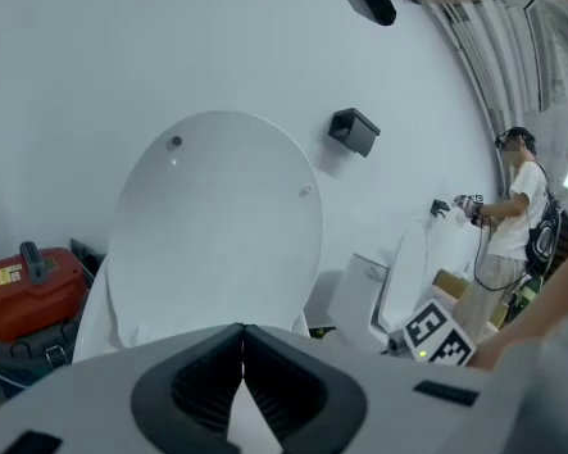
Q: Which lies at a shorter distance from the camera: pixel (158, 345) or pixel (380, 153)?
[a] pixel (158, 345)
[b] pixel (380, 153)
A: [a]
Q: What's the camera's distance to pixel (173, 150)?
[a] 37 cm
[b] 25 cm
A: [b]
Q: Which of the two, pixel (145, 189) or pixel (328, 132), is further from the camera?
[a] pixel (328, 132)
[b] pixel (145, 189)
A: [a]
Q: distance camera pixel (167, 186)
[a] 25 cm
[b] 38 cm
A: [a]
